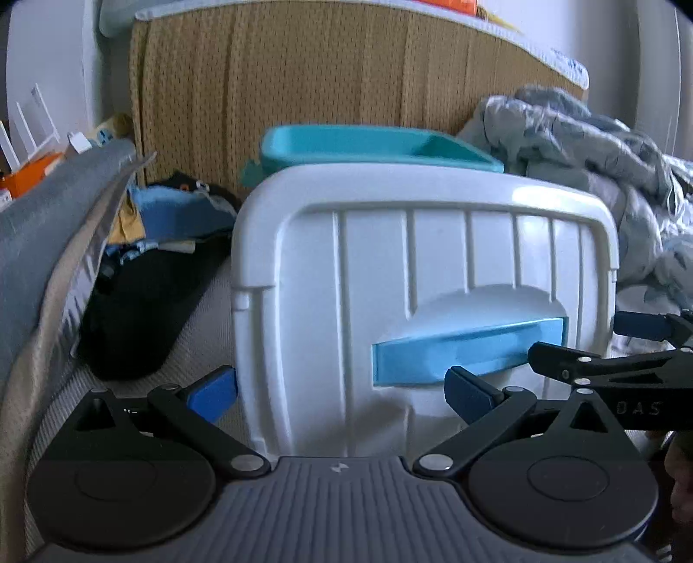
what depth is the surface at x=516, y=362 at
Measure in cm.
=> Around 16.0 cm.
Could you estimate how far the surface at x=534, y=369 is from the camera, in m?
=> Around 0.152 m.
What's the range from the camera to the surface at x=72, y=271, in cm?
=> Around 25.0 cm.
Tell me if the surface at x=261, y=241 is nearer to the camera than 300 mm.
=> Yes.
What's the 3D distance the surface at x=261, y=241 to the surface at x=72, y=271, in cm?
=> Around 27.7 cm.
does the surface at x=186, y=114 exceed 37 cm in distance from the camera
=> Yes.
